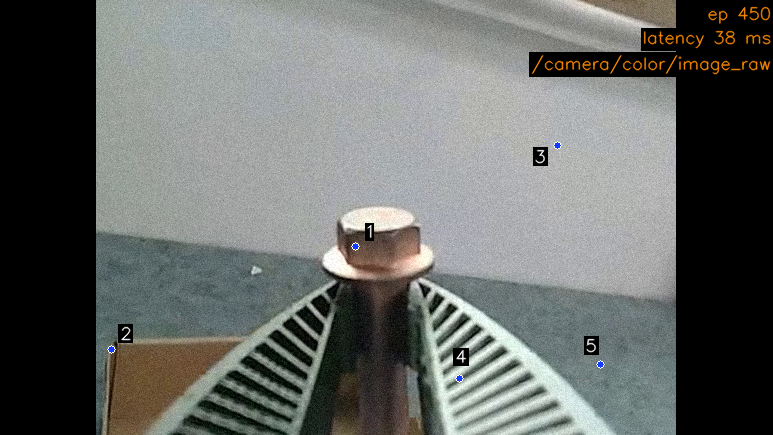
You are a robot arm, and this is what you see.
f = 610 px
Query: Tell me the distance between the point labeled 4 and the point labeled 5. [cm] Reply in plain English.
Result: About 47.2 centimetres, straight-line.
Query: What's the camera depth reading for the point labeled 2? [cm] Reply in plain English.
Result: Looks like 31.6 centimetres.
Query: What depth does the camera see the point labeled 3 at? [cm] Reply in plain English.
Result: Roughly 54.6 centimetres.
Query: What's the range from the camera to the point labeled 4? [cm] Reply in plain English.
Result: About 9.6 centimetres from the camera.
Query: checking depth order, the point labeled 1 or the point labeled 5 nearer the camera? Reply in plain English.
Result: It looks like the point labeled 1 is nearer.
